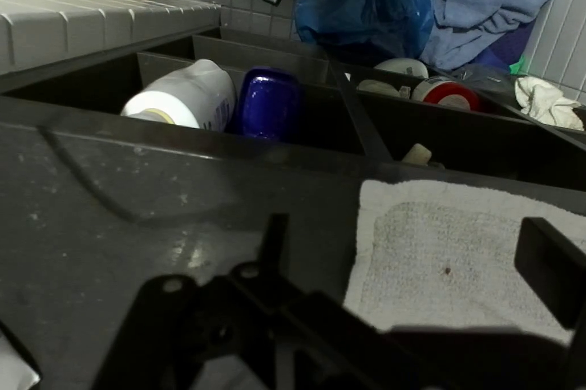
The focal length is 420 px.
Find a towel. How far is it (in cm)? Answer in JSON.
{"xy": [544, 104], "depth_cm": 74.5}
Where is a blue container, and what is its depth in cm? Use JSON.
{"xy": [270, 100], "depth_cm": 49.6}
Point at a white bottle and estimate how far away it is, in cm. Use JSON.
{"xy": [189, 100], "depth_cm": 34.2}
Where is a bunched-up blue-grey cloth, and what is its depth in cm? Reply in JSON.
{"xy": [483, 7], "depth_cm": 97.6}
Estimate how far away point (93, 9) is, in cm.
41.8
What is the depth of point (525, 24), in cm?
103.8
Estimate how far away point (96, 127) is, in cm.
22.3
